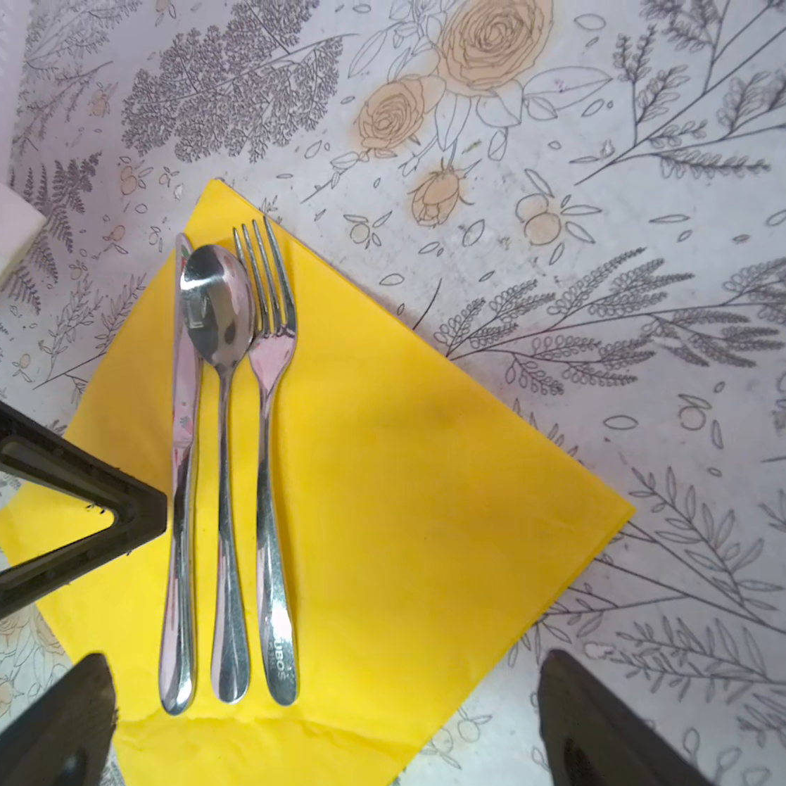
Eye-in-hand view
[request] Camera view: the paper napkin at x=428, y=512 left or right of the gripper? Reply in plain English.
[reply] In the photo, the paper napkin at x=428, y=512 is found to the right of the gripper.
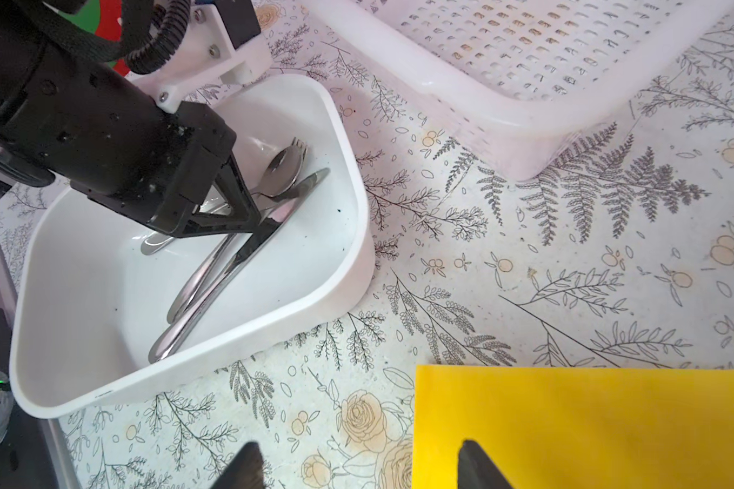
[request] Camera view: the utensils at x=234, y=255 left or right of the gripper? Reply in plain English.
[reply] In the photo, the utensils at x=234, y=255 is found to the left of the gripper.
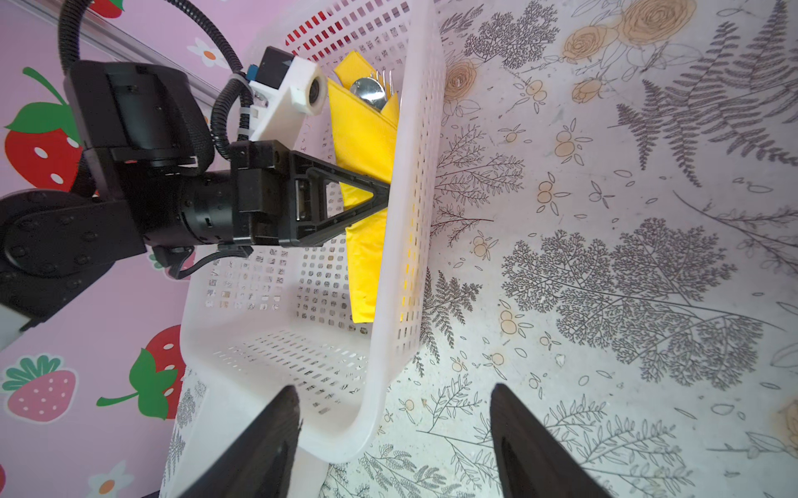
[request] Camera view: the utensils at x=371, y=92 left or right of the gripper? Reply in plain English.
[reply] In the photo, the utensils at x=371, y=92 is found to the left of the gripper.
